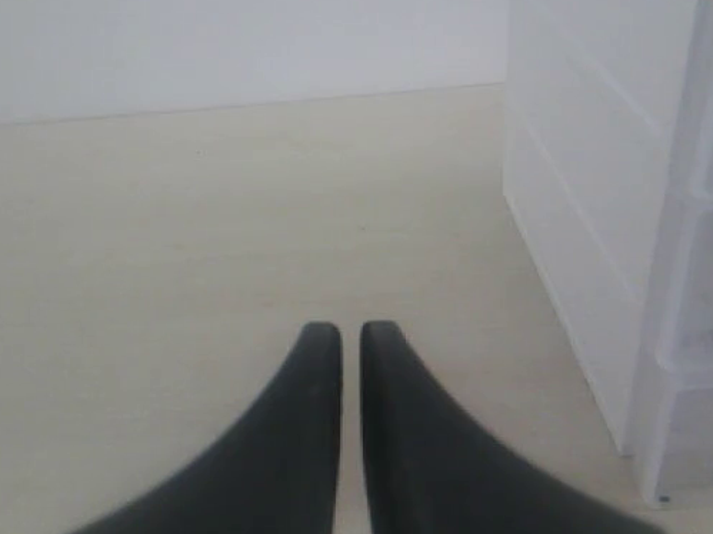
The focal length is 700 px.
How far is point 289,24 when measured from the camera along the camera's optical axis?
600 mm

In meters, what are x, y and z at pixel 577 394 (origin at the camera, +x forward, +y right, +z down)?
(0.344, 0.106, 0.061)

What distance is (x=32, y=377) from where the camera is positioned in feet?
1.248

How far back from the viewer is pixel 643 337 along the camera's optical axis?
278 mm

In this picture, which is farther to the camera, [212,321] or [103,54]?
[103,54]

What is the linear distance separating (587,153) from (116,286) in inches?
11.33

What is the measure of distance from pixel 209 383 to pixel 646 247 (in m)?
0.221

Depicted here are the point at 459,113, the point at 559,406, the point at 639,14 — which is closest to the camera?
the point at 639,14

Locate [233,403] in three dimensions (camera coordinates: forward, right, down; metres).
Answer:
(0.355, -0.061, 0.067)

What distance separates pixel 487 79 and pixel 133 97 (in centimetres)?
32.6

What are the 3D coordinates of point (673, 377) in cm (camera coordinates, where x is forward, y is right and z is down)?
(26.7, 11.7, 4.0)

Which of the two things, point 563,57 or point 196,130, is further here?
point 196,130

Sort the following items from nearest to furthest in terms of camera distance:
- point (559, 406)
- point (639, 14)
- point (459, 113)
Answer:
point (639, 14) → point (559, 406) → point (459, 113)

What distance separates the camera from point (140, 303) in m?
0.423

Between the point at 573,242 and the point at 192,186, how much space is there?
0.300 m

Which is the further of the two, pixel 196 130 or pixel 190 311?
pixel 196 130

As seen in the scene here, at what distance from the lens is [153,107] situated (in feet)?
2.084

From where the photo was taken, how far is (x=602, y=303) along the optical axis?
0.321 m

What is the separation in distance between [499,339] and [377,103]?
31.8cm

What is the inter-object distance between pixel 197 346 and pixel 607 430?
0.694 feet

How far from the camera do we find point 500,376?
357 millimetres

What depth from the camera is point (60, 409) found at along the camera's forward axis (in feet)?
1.185

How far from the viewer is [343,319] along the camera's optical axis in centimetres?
40.0
